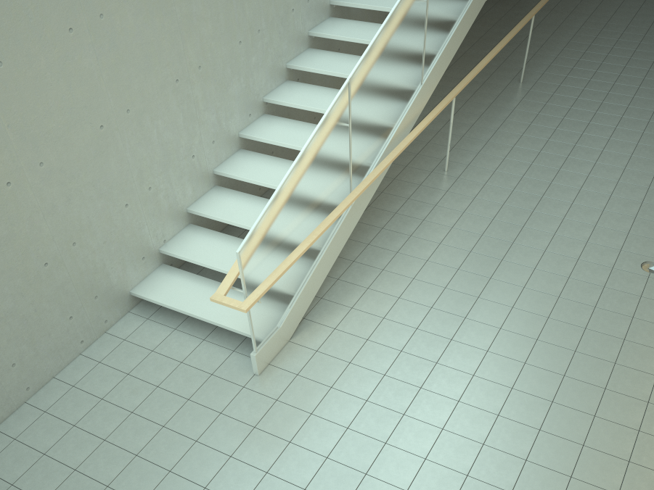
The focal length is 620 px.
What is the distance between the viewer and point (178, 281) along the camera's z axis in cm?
591

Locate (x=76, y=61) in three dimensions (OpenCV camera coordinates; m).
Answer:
(-1.78, -1.24, 4.99)

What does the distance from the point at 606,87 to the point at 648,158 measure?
1971 mm

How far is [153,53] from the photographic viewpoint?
565 centimetres

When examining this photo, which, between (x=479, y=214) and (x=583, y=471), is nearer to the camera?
(x=583, y=471)

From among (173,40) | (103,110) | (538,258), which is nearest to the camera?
(103,110)

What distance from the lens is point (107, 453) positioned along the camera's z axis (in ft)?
14.5

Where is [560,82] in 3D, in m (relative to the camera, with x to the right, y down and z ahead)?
(3.22, -2.12, 9.62)

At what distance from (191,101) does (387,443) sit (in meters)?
3.58

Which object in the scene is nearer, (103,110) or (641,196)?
(103,110)

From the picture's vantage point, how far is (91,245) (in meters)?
5.34

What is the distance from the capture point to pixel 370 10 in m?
8.84

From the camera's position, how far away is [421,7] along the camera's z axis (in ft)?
20.5

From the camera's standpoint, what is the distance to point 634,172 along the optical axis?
7503mm

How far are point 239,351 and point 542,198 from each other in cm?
384

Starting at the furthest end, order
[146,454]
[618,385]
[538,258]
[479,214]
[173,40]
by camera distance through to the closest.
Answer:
[479,214], [538,258], [173,40], [618,385], [146,454]

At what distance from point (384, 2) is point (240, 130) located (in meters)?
2.21

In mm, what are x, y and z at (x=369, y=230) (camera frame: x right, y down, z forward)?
(439, -134, 6797)

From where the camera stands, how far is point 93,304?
17.9 ft

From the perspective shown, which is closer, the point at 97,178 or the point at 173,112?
the point at 97,178

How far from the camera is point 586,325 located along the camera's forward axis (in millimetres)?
5411

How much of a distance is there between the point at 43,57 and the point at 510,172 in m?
4.97

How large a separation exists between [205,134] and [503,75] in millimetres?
5214
